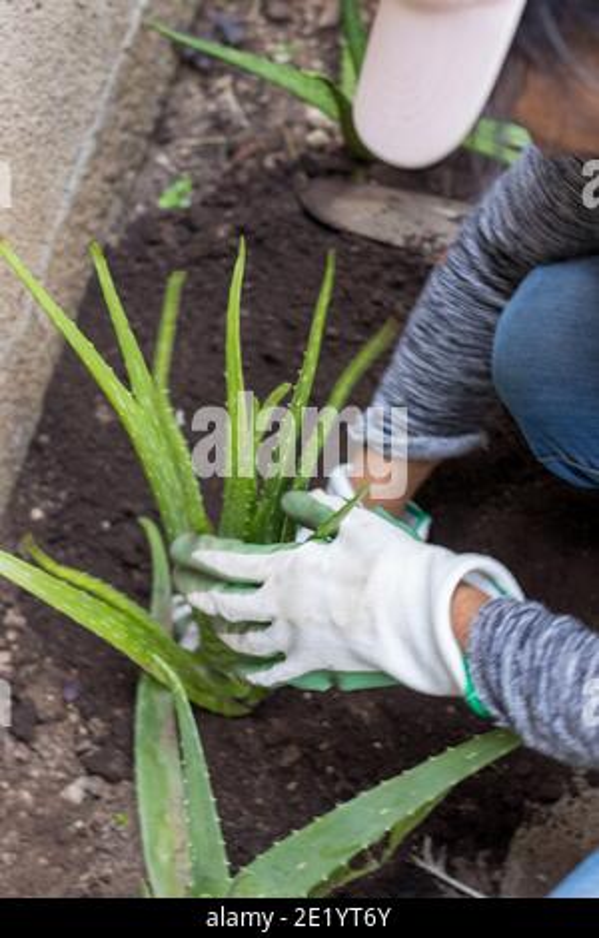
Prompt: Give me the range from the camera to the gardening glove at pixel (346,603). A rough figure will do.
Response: The gardening glove at pixel (346,603) sits about 54 in away.

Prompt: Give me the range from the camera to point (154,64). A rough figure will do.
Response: Point (154,64) sits about 72 in away.

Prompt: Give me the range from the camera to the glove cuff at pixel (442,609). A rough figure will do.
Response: The glove cuff at pixel (442,609) sits about 52 in away.

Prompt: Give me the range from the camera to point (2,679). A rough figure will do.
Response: Point (2,679) sits about 61 in away.

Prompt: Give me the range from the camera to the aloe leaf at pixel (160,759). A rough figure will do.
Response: The aloe leaf at pixel (160,759) sits about 59 in away.

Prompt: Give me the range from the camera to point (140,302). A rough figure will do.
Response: Point (140,302) sits about 69 in away.

